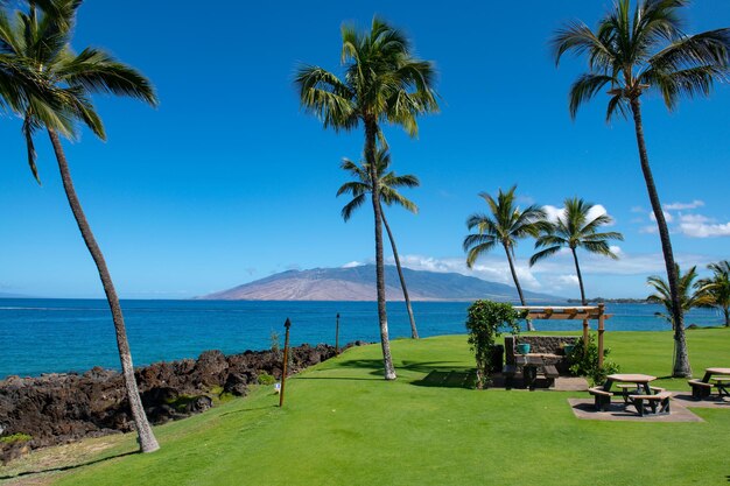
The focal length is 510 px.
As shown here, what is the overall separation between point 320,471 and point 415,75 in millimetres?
11630

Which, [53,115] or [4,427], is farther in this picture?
[4,427]

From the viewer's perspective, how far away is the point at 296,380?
17031 mm

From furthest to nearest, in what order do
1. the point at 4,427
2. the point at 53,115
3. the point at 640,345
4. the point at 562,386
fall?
the point at 640,345
the point at 4,427
the point at 562,386
the point at 53,115

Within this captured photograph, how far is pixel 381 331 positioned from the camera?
52.5 ft

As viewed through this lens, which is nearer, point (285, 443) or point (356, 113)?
point (285, 443)

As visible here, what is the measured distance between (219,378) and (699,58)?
72.8ft

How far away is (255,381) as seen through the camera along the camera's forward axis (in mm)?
23453

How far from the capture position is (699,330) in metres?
33.5

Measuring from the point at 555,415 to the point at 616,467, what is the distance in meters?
3.24

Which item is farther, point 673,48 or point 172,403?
point 172,403

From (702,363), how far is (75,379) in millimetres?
28836

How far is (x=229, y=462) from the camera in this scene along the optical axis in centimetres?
947

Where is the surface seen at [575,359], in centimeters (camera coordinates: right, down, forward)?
(683, 378, 1639)

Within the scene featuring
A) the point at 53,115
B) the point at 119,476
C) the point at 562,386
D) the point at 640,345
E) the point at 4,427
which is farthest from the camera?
the point at 640,345

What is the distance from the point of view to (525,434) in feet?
32.3

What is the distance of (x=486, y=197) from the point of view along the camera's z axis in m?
36.0

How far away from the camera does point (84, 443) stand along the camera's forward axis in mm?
15938

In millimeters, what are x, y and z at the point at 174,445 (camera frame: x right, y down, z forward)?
(-4427, 4711, 11734)

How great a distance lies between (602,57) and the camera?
51.8 feet

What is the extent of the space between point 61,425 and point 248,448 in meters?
11.4

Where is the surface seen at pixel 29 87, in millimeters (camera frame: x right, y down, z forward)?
(-5328, -2465, 8031)

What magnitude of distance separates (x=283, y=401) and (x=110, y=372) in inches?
855
